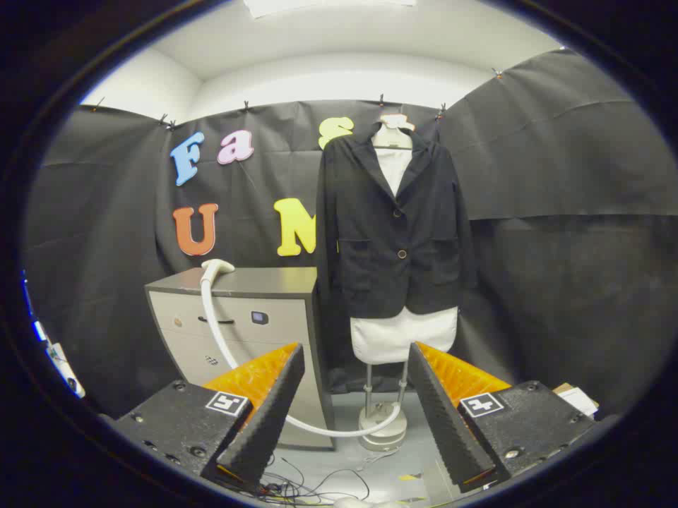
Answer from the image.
Would the grey cabinet at pixel (241, 311) be farther from the viewpoint than the spot at pixel (260, 375)? Return a boolean.
true
distance from camera to the white mannequin torso at pixel (402, 335) (cm)? Answer in a sentence.
Looking through the camera, the white mannequin torso at pixel (402, 335) is about 57.4 cm away.
Could you work out the distance between the grey cabinet at pixel (241, 311) and the white mannequin torso at pixel (402, 335) (cm)? Answer in a sentence.
The distance of the grey cabinet at pixel (241, 311) from the white mannequin torso at pixel (402, 335) is about 43.2 cm.
From the camera, how far is the spot at pixel (438, 261) (cm)? Answer in a sentence.
From the lens, the spot at pixel (438, 261) is about 57.6 cm away.
